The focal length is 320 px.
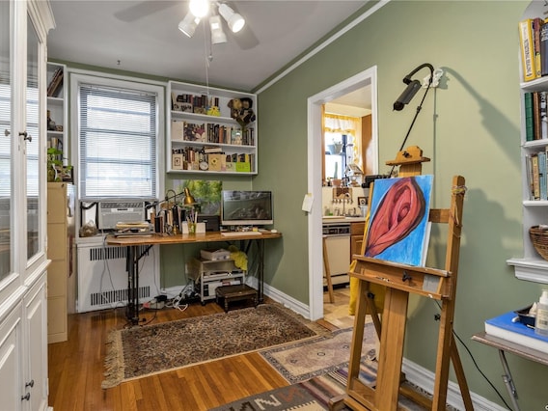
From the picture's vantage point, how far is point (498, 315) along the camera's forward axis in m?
1.66

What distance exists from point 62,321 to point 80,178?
1.56m

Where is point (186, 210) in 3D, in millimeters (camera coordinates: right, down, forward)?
(-1031, 62, 3734)

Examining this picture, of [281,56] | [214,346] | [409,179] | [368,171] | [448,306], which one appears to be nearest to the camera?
[448,306]

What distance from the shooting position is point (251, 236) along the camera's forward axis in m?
3.43

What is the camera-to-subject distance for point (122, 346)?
8.46 feet

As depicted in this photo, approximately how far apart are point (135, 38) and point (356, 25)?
1970mm

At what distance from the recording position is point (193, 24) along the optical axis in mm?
2167

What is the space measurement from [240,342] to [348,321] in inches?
43.9

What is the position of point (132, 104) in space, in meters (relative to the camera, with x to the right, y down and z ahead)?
(-1.70, -1.21, 3.79)

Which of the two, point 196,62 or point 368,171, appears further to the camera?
point 368,171

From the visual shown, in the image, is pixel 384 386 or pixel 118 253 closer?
pixel 384 386

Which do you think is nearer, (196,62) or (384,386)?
(384,386)

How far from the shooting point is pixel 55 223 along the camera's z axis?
8.65 ft

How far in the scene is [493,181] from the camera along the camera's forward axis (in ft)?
5.49

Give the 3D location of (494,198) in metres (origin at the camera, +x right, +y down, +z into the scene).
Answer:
(1.15, -0.04, 1.67)

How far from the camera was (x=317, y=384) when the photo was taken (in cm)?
208

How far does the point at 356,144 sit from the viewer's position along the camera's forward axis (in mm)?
5220

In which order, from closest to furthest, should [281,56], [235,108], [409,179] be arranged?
[409,179]
[281,56]
[235,108]

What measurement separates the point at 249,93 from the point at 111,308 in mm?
3154

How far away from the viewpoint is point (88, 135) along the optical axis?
3.55 metres

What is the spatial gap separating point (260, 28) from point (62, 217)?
2.33 meters

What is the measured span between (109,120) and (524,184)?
12.7 feet
